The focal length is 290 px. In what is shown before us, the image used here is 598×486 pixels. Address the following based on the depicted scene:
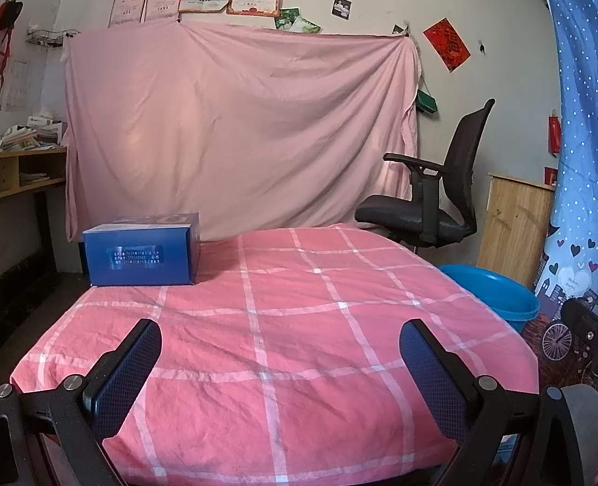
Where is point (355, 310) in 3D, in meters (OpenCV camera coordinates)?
(0.066, 0.078, 0.320)

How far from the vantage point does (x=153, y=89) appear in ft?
3.564

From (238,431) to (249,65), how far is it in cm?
143.5

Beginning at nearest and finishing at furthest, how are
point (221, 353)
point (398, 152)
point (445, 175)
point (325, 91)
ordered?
1. point (221, 353)
2. point (445, 175)
3. point (325, 91)
4. point (398, 152)

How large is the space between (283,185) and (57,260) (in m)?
1.419

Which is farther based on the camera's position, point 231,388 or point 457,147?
point 457,147

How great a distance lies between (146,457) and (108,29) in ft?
5.609

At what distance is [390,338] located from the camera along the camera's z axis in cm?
27.7

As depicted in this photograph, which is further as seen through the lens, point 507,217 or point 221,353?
point 507,217

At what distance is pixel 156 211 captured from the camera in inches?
49.39

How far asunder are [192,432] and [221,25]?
1.568 metres

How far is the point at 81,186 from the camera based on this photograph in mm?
1051

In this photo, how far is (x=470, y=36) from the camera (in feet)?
4.484

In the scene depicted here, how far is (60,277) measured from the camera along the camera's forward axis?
4.014ft

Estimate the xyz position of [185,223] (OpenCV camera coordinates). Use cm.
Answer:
(-14.7, -2.5, 34.6)

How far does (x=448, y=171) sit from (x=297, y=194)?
0.775m

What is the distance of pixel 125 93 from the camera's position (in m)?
1.041

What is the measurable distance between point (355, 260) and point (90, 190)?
1289mm

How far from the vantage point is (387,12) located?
4.042ft

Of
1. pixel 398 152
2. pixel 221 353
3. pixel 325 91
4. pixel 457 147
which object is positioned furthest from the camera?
pixel 398 152

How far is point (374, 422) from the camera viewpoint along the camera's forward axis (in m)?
0.184

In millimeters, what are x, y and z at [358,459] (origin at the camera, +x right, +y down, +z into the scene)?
(49, 167, 168)
